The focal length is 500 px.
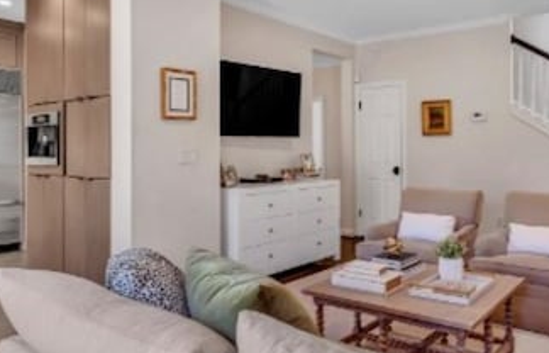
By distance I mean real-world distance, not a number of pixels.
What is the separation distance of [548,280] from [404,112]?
328 centimetres

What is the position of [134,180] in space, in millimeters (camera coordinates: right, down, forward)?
(-886, 22, 3321)

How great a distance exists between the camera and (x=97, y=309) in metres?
1.24

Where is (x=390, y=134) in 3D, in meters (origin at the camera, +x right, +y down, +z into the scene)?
(1.43, -0.51, 6.04)

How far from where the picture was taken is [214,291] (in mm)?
1375

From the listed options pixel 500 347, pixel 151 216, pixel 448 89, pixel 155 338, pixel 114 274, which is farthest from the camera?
pixel 448 89

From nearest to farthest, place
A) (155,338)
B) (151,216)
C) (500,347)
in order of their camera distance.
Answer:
(155,338) → (500,347) → (151,216)

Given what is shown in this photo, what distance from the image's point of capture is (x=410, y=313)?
7.43 feet

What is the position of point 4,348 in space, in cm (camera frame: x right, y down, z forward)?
(-76, 49, 152)

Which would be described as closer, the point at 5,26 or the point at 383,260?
the point at 383,260

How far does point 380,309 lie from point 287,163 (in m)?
3.06

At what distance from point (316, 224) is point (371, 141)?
5.93 ft

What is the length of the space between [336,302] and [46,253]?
8.58 feet

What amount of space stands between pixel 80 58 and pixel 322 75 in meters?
3.93

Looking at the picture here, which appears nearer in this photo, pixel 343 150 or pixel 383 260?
pixel 383 260

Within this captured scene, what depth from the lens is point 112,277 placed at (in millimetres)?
1514

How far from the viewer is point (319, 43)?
566 cm

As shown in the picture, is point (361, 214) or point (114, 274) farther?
point (361, 214)

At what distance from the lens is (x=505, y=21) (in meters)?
5.04

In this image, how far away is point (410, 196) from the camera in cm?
444

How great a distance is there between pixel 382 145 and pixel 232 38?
243 centimetres

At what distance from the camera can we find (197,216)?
3.73 meters

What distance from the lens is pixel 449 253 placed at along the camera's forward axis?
8.66ft
